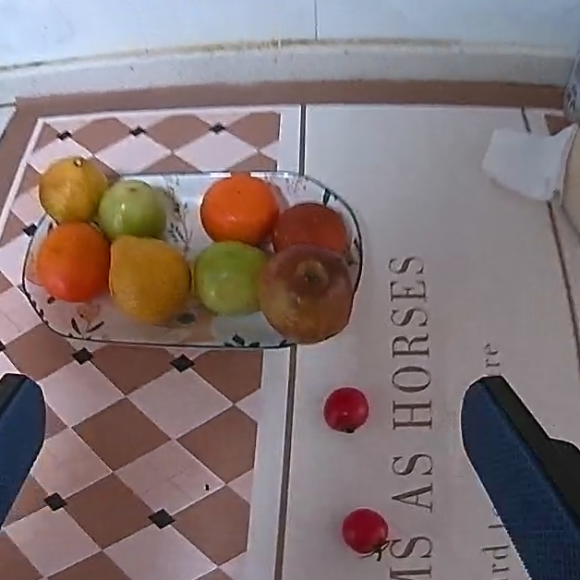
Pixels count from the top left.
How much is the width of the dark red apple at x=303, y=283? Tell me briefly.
Close to 0.059 m.

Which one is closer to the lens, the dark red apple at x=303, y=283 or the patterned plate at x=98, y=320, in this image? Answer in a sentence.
The closer one is the dark red apple.

